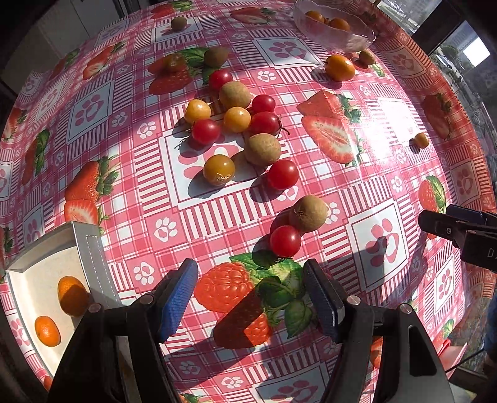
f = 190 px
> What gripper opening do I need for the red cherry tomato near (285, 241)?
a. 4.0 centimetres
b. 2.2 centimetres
b. 2.2 centimetres
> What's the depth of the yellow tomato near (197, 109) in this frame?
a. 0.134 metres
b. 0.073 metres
a. 0.134 metres
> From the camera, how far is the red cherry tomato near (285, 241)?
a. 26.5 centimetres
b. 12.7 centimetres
b. 12.7 centimetres
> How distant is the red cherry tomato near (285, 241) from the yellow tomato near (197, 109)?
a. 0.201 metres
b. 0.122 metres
b. 0.122 metres
